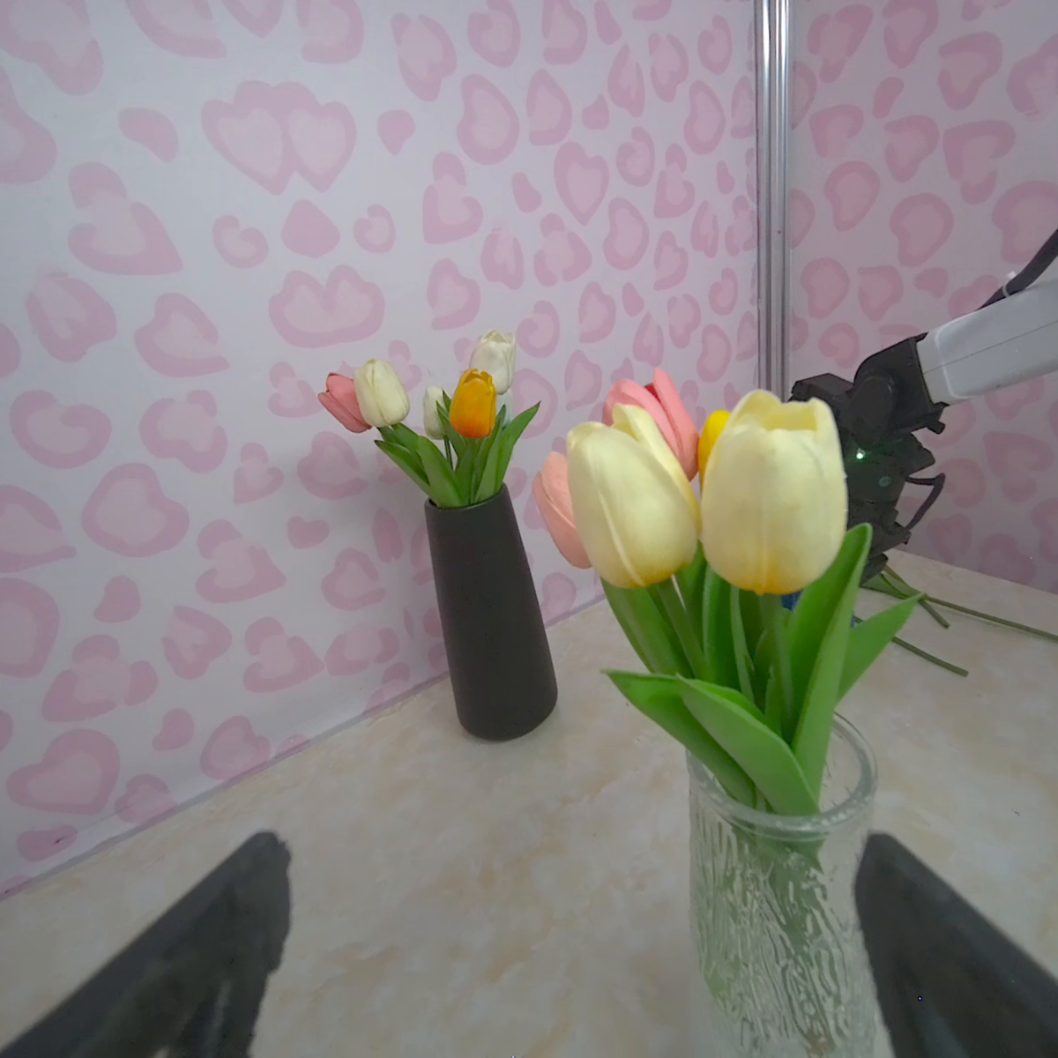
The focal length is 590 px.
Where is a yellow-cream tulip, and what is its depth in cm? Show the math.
Pixel: (637, 516)
Endpoints: (619, 428), (648, 585)
Span in pixels = sqrt((648 - 619)**2 + (585 - 428)**2) = 160 px
Physical span ~ 4.0 cm
Distance from the camera = focal length * physical span / span in pixels = 590 * 4.0 / 160 = 14.8 cm
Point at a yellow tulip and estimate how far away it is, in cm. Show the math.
Pixel: (772, 501)
Endpoints: (705, 482), (846, 506)
Span in pixels = sqrt((846 - 705)**2 + (506 - 482)**2) = 143 px
Physical span ~ 3.3 cm
Distance from the camera = focal length * physical span / span in pixels = 590 * 3.3 / 143 = 13.6 cm
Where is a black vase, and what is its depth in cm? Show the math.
Pixel: (484, 582)
Endpoints: (468, 507), (514, 738)
Span in pixels = sqrt((514 - 468)**2 + (738 - 507)**2) = 236 px
Physical span ~ 20.5 cm
Distance from the camera = focal length * physical span / span in pixels = 590 * 20.5 / 236 = 51.2 cm
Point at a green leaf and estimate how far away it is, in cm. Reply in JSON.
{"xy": [654, 692], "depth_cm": 16.4}
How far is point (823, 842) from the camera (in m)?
0.196
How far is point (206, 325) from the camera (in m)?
0.492
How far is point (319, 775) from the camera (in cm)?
53.7
